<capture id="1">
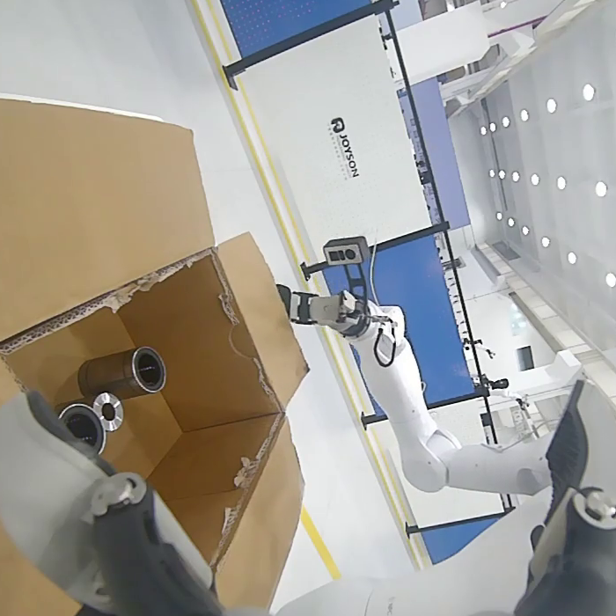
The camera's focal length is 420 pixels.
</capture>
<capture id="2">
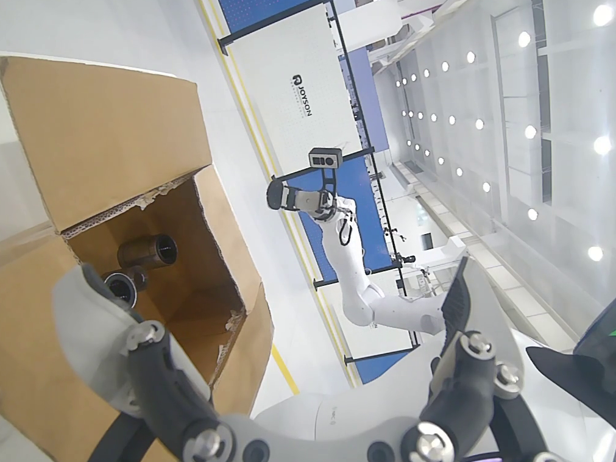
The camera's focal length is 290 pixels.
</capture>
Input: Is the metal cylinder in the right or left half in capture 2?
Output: left
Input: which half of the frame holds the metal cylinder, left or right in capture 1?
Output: left
